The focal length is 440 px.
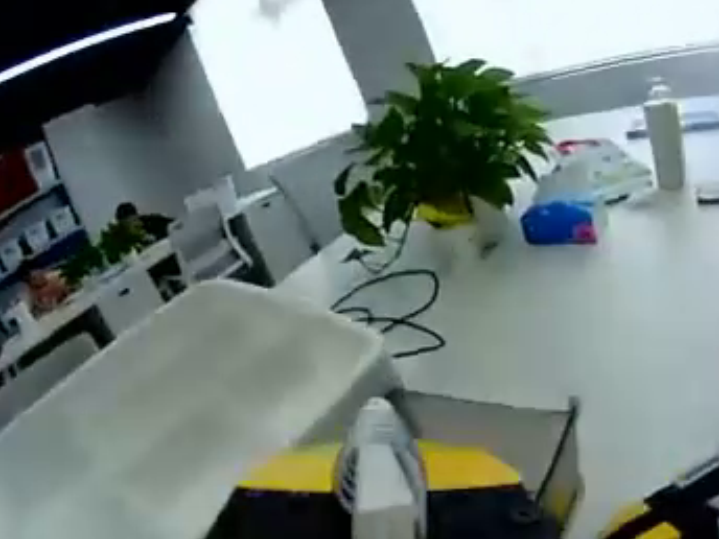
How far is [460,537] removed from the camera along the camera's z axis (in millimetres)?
70

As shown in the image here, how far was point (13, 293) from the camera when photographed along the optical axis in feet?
11.500

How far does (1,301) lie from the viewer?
3.401 meters

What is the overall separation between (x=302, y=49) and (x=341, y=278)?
2.396m

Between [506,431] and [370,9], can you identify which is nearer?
[506,431]

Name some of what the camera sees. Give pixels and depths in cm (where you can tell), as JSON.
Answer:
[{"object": "white bottle", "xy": [663, 134], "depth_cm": 65.9}, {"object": "black cable", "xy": [391, 310]}, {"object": "potted plant", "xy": [454, 143], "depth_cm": 70.2}, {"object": "white drawer cabinet", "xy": [151, 425]}]

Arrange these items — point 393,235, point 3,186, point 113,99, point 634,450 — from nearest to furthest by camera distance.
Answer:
point 634,450
point 393,235
point 3,186
point 113,99

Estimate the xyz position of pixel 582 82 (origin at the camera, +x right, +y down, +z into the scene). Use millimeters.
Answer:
(1099, -919, 1835)

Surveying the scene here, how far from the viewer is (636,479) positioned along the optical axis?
11.13 inches

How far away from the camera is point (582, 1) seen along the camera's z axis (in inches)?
63.18

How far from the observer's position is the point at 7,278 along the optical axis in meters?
3.464

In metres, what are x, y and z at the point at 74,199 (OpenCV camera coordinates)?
(-3.041, -0.729, 3.937)

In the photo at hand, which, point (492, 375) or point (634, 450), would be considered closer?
point (634, 450)

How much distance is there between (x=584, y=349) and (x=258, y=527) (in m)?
0.477

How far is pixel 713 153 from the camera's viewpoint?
74.3 cm

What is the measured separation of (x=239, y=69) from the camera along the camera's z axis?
324.6 cm

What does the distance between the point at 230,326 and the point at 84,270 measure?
303.1 cm

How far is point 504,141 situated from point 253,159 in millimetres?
3319
